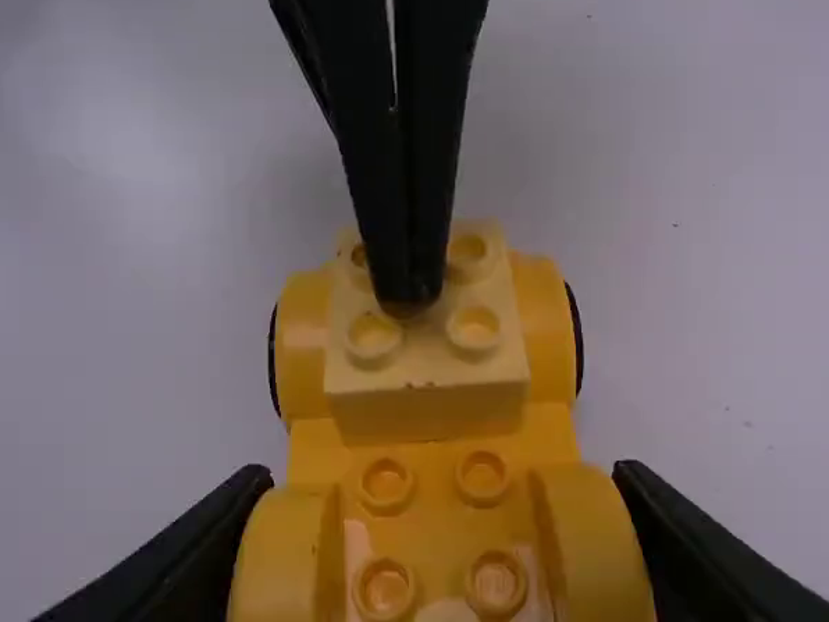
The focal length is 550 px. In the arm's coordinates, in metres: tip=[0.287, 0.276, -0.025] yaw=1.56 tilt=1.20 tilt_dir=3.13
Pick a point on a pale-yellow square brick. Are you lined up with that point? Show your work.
Pale-yellow square brick: pixel (426, 375)
Spot straight below the gripper: (447, 494)
Error right in the picture ~ -0.003 m
Error up in the picture ~ 0.011 m
Picture right, in the arm's axes = (cos(yaw), sin(yaw)) = (cos(1.56), sin(1.56)) = (0.011, 1.000)
Picture up, in the arm's axes = (-sin(yaw), cos(yaw)) = (-1.000, 0.011)
Move = error right * picture right + error up * picture up = -0.003 * (0.011, 1.000) + 0.011 * (-1.000, 0.011) = (-0.011, -0.003) m
New position = tip + move = (0.287, 0.276) + (-0.011, -0.003) = (0.276, 0.273) m
Length of the move = sqrt((-0.011)**2 + (-0.003)**2) = 0.011 m
Lined up (within 0.02 m)? 0.011 < 0.02, so yes
